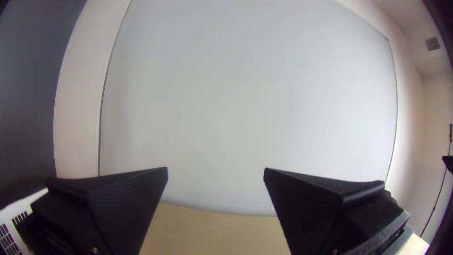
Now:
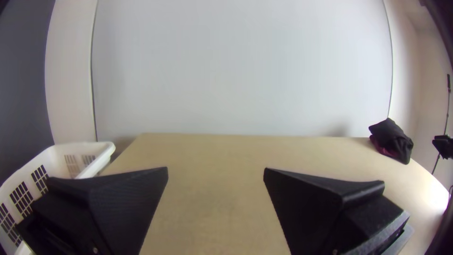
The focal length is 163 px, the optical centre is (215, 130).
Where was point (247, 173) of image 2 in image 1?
out of view
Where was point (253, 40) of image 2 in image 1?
[261, 127]
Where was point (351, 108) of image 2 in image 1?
hidden
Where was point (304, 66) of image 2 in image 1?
[307, 151]
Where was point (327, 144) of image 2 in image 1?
hidden
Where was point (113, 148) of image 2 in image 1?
hidden
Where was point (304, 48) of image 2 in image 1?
[310, 134]
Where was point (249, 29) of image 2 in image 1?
[259, 115]
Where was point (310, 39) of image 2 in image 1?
[317, 123]
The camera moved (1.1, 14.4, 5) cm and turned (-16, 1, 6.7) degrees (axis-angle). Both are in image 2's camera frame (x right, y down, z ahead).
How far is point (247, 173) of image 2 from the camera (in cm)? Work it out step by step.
Match in image 1: out of view, so can't triangulate
Estimated depth: about 33.1 cm
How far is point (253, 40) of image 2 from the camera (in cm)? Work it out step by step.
Match in image 1: (261, 127)
Lens distortion: too large to triangulate
Estimated depth: about 55.6 cm
